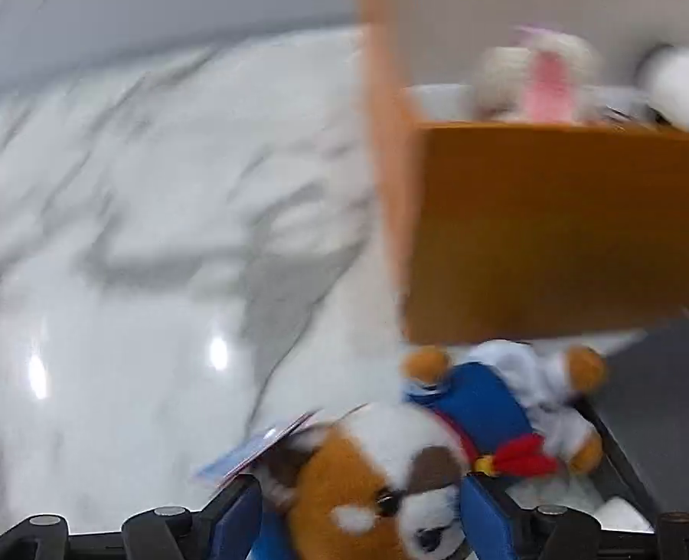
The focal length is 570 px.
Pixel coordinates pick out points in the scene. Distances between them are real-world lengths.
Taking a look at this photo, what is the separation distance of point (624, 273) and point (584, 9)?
0.655 feet

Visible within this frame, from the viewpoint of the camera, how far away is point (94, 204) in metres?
0.32

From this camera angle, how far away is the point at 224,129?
352mm

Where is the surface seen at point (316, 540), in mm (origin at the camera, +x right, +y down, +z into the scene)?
(-8, 71, 146)

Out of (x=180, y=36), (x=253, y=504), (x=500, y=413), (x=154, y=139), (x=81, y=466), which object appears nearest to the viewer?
(x=253, y=504)

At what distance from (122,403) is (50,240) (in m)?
0.13

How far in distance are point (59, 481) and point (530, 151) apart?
0.22 meters

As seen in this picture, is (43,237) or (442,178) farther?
(43,237)

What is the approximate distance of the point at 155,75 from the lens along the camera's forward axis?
0.41m

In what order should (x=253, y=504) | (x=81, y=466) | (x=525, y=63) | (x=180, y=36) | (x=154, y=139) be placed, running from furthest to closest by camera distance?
(x=180, y=36)
(x=154, y=139)
(x=525, y=63)
(x=81, y=466)
(x=253, y=504)

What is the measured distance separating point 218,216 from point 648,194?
0.21 meters

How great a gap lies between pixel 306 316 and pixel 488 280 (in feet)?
0.28

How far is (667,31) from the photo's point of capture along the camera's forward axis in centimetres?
31.5

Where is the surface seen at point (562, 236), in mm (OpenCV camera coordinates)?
(77, -17, 193)

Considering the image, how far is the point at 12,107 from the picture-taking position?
1.362 feet

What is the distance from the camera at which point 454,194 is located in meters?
0.18

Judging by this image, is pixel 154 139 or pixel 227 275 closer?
pixel 227 275

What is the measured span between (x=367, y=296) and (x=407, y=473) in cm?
12.1

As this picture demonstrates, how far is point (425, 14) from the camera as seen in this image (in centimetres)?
31.4

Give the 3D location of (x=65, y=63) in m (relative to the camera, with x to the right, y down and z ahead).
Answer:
(-0.703, -0.568, 1.259)

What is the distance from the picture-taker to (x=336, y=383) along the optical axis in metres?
0.23

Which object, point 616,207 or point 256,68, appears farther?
point 256,68

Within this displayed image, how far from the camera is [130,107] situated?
0.38m
